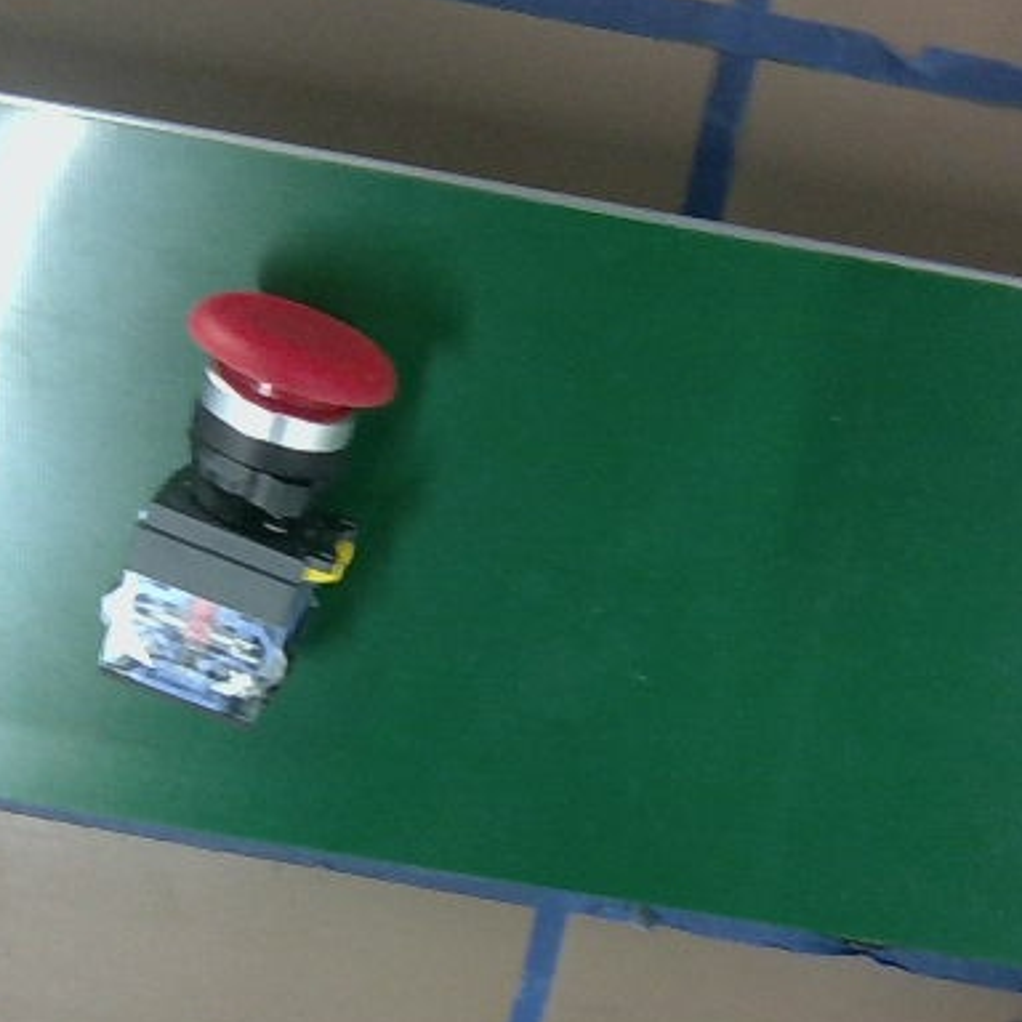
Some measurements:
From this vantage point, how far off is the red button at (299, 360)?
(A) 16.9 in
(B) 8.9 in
(B)

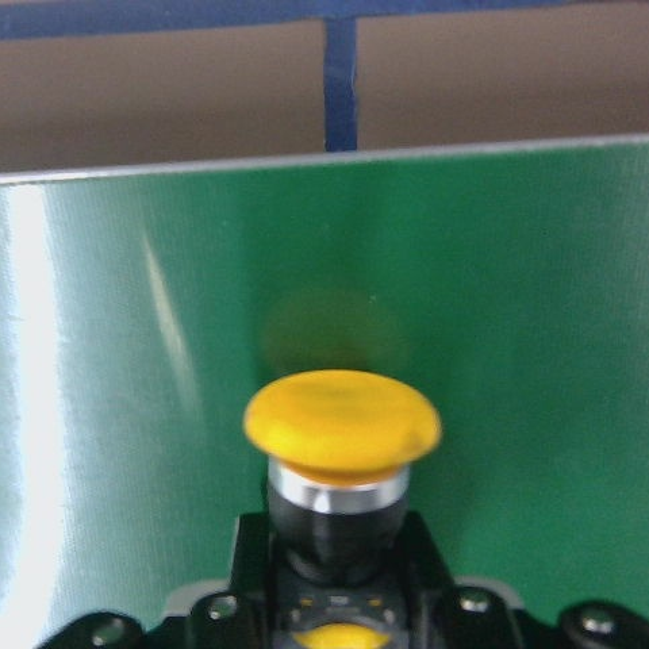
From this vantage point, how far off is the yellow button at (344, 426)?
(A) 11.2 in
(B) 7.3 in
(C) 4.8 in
(C)

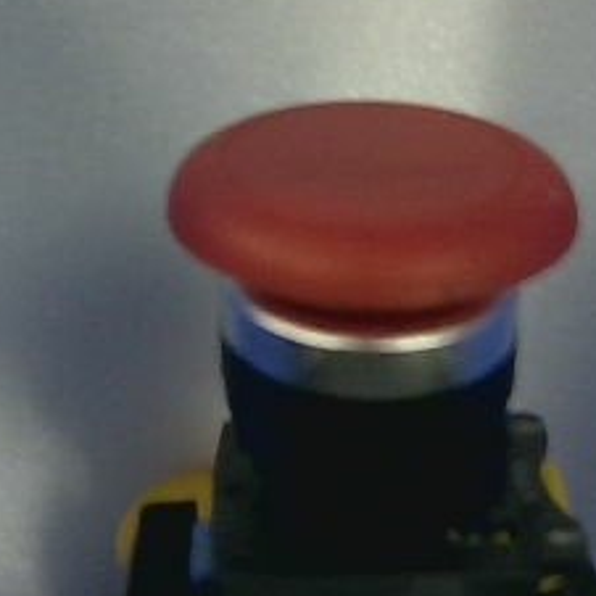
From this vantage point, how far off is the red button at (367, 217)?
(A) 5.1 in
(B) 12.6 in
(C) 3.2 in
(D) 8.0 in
(A)

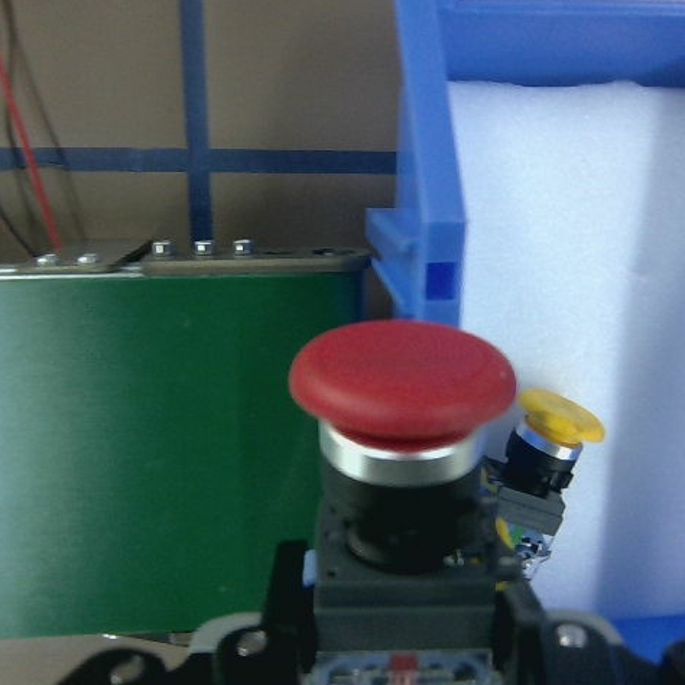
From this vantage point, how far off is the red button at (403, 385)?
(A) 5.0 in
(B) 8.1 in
(A)

